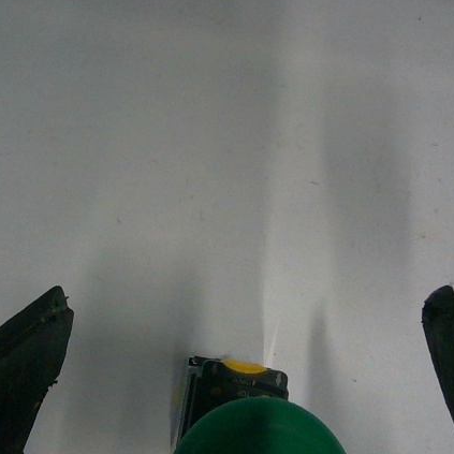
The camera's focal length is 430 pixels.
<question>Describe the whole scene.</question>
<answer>Two dark gripper fingers reach in from the left and right edges over a pale, lightly speckled surface. Between them, at the bottom edge, is a rounded green piece in front of a small black part with a yellow patch. The rest of the surface is mostly empty, with soft shadows across it.</answer>
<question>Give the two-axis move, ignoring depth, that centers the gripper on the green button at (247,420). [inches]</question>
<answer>left by 0.0 in; down by 0.4 in</answer>
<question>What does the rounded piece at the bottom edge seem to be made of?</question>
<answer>It seems to be made of smooth plastic.</answer>
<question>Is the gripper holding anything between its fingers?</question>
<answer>No, the two fingers are wide apart and neither one is touching an object.</answer>
